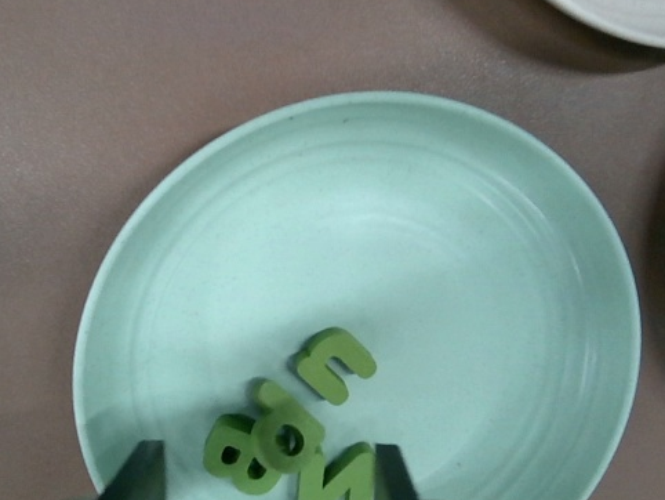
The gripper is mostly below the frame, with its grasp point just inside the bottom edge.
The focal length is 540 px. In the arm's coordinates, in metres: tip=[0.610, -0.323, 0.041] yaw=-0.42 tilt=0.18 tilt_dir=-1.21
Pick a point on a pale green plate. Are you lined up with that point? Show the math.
Pale green plate: at (406, 220)
Where the gripper would land: (263, 434)
Error right in the image ≈ 0.055 m
Error up in the image ≈ 0.076 m
Image right, in the arm's axes = (cos(yaw), sin(yaw)) = (cos(-0.42), sin(-0.42)) = (0.913, -0.408)
Image up, in the arm's axes = (-sin(yaw), cos(yaw)) = (0.408, 0.913)
Move = error right × image right + error up × image up = 0.055 × (0.913, -0.408) + 0.076 × (0.408, 0.913) = (0.081, 0.047) m
Target = tip + move = (0.610, -0.323) + (0.081, 0.047) = (0.691, -0.276) m
Length of the move = √(0.081² + 0.047²) = 0.094 m
Lined up (within 0.02 m)? 0.094 ≥ 0.02, so no
